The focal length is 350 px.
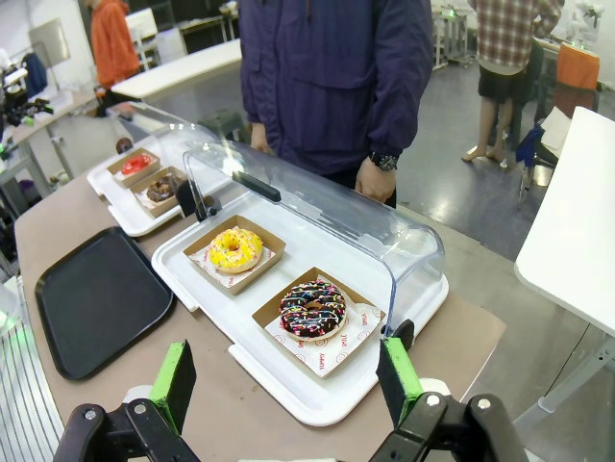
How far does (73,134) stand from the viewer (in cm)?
367.5

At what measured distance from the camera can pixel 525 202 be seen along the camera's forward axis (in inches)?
78.35

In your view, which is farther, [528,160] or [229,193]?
[528,160]

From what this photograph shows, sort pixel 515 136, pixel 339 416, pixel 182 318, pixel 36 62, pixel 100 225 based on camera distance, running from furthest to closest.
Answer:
1. pixel 36 62
2. pixel 515 136
3. pixel 100 225
4. pixel 182 318
5. pixel 339 416

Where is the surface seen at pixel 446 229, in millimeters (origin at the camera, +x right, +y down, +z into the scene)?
(788, -50, 1871)

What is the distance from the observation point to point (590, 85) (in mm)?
1659

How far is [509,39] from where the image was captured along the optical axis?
64.61 inches

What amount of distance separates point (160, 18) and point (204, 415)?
501.9cm

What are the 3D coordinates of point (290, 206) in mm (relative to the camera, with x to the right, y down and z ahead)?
(-20, -37, 401)

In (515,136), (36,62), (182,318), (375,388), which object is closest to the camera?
(375,388)

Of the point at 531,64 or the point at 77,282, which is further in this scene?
the point at 531,64

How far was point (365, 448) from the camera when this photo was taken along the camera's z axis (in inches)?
14.21

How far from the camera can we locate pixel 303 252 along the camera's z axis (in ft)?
2.01

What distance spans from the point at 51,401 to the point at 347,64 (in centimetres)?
95.0

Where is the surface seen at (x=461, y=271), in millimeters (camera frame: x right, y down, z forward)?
(775, 169, 1630)

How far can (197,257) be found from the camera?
61.8 cm

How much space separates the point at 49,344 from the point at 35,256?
0.33 meters

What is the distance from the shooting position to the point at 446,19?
371.4 centimetres

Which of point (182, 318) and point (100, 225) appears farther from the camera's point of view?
point (100, 225)

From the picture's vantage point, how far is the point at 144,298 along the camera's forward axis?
0.57 meters

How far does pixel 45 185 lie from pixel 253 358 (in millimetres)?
2425

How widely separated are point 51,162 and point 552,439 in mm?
4550

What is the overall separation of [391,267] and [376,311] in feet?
0.47
